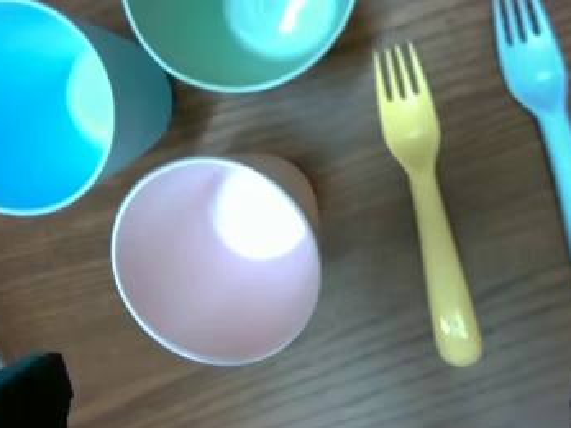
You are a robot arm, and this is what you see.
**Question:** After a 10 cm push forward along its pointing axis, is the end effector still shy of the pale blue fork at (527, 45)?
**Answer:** Yes

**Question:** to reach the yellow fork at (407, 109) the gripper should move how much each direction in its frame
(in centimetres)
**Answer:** 4 cm right, 0 cm up and 17 cm forward

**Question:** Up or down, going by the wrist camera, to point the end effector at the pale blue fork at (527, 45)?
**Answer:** Up

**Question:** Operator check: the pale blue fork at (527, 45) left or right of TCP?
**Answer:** Right

